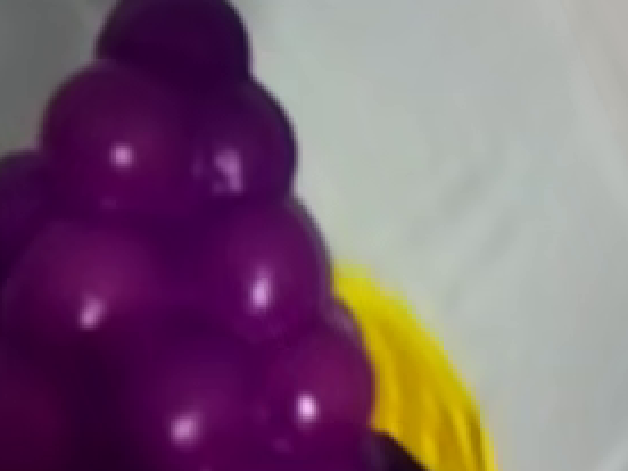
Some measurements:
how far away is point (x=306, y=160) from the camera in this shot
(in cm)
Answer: 36.7 cm
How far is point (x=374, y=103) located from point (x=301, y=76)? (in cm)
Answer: 3.6 cm
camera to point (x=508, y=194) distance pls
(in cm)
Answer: 41.2 cm
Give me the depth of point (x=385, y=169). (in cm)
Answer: 38.4 cm
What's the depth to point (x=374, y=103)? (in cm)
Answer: 38.0 cm
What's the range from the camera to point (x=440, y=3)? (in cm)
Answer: 39.2 cm
